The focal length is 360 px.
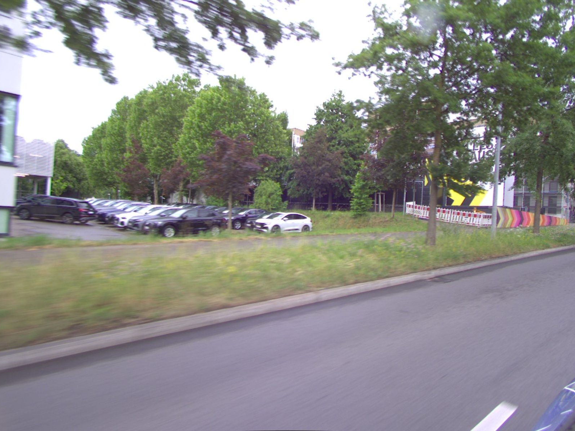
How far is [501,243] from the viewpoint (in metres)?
12.9

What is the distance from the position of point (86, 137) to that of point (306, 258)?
78009 millimetres

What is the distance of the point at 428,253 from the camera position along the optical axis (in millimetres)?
9547

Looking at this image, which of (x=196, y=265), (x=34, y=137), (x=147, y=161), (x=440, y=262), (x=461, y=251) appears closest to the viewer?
(x=196, y=265)

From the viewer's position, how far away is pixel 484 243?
1202cm

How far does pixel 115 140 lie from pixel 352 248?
62868 mm

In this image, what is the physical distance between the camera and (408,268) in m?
8.31

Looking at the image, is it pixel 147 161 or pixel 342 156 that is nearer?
pixel 342 156

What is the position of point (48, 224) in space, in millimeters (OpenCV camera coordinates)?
(-15187, 533, 22805)

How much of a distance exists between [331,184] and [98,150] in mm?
52347

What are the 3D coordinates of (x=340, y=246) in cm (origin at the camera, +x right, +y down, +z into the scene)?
(147, 82, 982)

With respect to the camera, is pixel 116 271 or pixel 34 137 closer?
pixel 116 271

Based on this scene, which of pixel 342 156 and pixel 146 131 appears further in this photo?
pixel 146 131

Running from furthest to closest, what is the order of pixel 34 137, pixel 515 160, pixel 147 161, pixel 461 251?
pixel 147 161 → pixel 34 137 → pixel 515 160 → pixel 461 251

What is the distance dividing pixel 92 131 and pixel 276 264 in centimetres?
7636

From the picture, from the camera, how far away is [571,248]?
16527 mm

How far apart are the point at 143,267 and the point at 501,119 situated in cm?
1314

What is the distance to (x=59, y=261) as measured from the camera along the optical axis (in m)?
6.19

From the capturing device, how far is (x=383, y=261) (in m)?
8.26

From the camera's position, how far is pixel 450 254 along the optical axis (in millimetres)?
10282

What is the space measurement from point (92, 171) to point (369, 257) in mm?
76218

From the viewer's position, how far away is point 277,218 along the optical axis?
80.6 ft

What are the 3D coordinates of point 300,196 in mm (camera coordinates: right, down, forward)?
(1471, -2013, 39241)
